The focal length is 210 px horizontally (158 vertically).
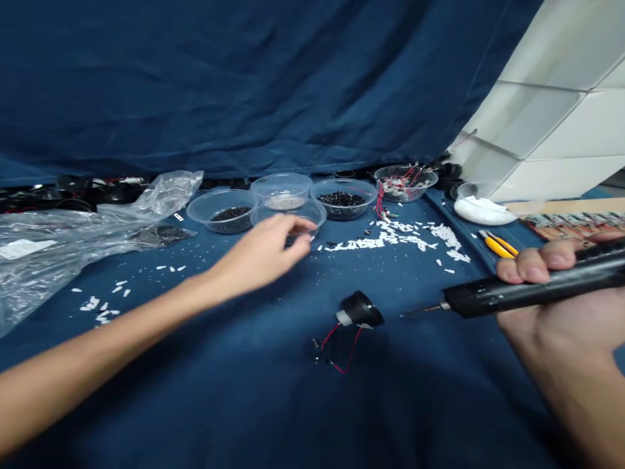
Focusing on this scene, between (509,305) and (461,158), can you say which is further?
(461,158)

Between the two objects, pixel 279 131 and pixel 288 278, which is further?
pixel 279 131

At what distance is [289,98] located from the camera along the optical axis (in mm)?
399

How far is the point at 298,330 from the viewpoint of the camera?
10.90 inches

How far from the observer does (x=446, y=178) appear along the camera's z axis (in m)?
0.53

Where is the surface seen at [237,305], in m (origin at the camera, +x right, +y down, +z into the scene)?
(-0.112, 0.141, 0.309)

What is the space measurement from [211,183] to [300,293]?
490 mm

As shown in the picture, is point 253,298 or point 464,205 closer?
point 253,298

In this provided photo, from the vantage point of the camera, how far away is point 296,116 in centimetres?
42.6

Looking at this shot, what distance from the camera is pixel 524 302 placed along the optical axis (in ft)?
0.51

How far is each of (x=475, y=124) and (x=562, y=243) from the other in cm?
49.1

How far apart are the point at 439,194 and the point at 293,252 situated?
1.497ft

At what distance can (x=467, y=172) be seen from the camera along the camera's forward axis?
51.7 cm

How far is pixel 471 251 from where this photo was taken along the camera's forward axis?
0.36 meters

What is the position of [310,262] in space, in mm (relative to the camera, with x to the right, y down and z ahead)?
(-4, 66, 362)

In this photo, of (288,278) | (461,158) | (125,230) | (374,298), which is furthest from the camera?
(461,158)

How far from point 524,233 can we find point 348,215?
1.131ft

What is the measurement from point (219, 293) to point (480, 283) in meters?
0.23

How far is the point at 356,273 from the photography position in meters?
0.34

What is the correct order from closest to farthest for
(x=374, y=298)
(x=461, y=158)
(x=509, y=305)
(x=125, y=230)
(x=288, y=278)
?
(x=509, y=305)
(x=374, y=298)
(x=288, y=278)
(x=125, y=230)
(x=461, y=158)

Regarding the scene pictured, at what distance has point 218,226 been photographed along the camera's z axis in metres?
0.42

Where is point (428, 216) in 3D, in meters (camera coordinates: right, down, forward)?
(0.255, -0.051, 0.451)

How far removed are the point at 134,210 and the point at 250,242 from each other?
1.273ft
